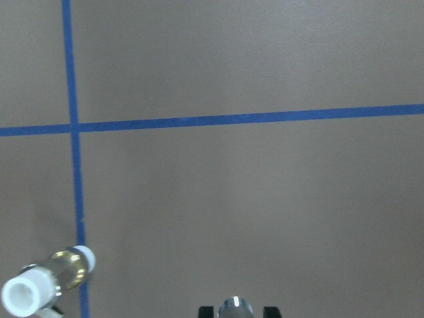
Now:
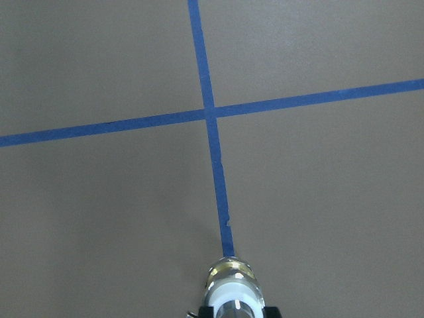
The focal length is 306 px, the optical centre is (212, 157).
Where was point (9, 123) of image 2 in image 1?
out of view
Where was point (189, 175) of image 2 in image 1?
[54, 178]
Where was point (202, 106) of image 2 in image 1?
[68, 122]
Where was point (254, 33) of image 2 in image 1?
[115, 60]
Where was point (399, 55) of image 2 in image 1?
[237, 88]
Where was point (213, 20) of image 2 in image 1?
[83, 46]
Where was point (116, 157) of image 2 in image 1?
[1, 158]
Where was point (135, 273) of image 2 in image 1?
[11, 250]
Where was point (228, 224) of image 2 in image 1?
[82, 220]
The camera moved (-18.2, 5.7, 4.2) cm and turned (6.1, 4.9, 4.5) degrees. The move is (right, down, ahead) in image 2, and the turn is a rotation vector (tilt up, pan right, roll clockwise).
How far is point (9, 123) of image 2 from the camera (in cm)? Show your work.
Same point in image 1: out of view, so can't triangulate
Depth ~ 29.2 cm
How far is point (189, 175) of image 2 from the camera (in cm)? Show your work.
Same point in image 1: (54, 178)
Lens distortion: small
Corrected for the turn = (54, 178) rotated by (-6.1, -4.9, -4.5) degrees = (20, 227)
Disparity in x = 20 - 189 = -169 px
Pixels from centre = 20 - 212 = -192 px
Depth = (focal length * move right - pixels from centre * move ahead) / disparity = (306 * (-18.2) - (-192) * 4.2) / (-169) = (-5569.2 - (-806.4)) / (-169) = -4762.8 / (-169) = 28.2 cm
